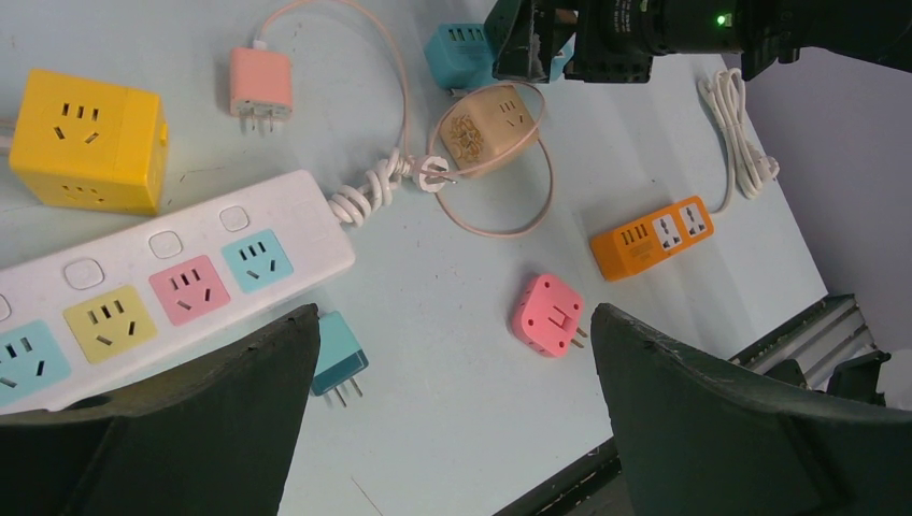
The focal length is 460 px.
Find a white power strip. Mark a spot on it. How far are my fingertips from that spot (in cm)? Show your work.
Where the fingertips would meet: at (454, 318), depth ≈ 14.9 cm
White power strip: at (115, 301), depth ≈ 25.7 cm
Forward = object depth − fingertip depth = 25.7 − 14.9 = 10.8 cm
Right of the fingertips ≈ -19.1 cm
Down from the fingertips ≈ 0.5 cm
Distance = √(forward² + right² + down²) = √(10.8² + (-19.1)² + 0.5²) = 21.9 cm
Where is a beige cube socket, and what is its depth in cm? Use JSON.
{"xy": [488, 123], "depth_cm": 38.0}
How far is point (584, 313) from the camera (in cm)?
44.4
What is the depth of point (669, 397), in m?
0.094
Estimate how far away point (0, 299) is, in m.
0.236
